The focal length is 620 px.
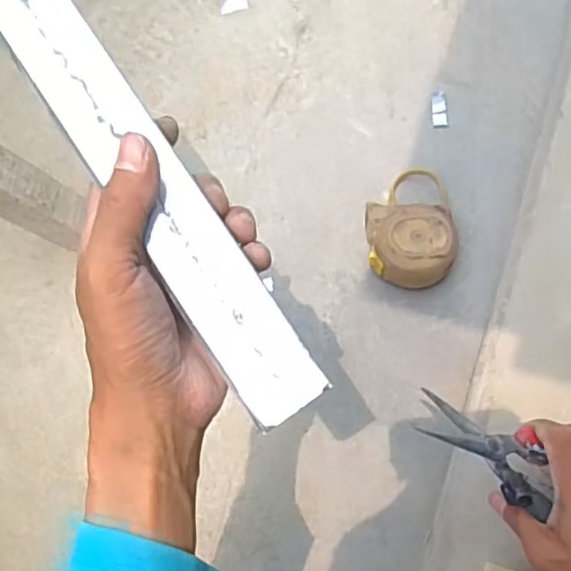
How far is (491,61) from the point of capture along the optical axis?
2.301 feet

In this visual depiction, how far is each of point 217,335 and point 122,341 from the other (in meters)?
0.039

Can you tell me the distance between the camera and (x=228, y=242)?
0.272m

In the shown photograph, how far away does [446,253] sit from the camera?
1.848 feet

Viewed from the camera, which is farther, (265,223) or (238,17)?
(238,17)

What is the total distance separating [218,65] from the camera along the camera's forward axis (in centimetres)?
72.1

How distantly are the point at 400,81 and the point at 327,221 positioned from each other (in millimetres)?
179

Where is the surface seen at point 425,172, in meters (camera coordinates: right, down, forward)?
(0.135, -0.101, 0.631)

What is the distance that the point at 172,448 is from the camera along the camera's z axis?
0.266m

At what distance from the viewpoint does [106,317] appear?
0.251m

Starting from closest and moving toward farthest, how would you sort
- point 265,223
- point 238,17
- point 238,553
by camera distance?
point 238,553 → point 265,223 → point 238,17

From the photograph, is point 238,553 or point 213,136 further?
point 213,136

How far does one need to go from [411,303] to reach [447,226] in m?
0.075

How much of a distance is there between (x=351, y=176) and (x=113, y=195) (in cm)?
42.0

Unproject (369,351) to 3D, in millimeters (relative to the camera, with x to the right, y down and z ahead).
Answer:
(77, 67, 571)

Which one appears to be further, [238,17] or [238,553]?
[238,17]

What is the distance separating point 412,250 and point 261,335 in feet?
1.093

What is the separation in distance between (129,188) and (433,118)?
19.07 inches

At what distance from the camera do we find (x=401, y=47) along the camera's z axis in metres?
0.717

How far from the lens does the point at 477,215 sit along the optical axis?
625 mm

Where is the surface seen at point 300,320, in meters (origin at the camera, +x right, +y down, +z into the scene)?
(0.013, 0.038, 0.588)

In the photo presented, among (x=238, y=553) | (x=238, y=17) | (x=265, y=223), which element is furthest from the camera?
(x=238, y=17)

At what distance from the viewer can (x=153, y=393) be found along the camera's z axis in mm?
258
